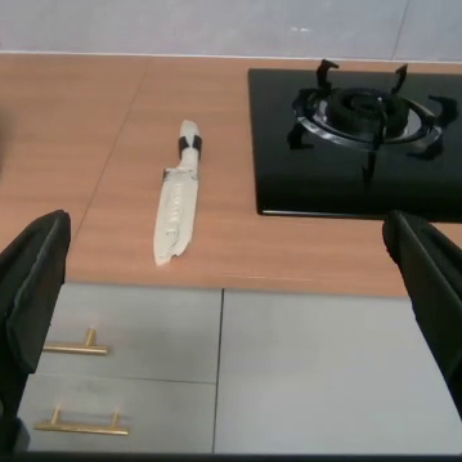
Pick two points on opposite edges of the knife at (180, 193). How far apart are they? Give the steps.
Actual size ≈ 4.1 cm
Opposite edges: (161, 191), (197, 196)
Size in the image = sqrt((197 - 161)^2 + (196 - 191)^2) = 36 px
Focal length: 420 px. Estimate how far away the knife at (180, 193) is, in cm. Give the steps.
Depth = focal length * actual size / size in the image = 420 * 4.1 / 36 = 47.8 cm
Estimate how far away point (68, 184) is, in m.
0.504
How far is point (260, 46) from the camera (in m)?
0.824
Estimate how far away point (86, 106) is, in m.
0.660
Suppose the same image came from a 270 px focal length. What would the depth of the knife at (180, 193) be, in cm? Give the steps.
Depth = focal length * actual size / size in the image = 270 * 4.1 / 36 = 30.8 cm
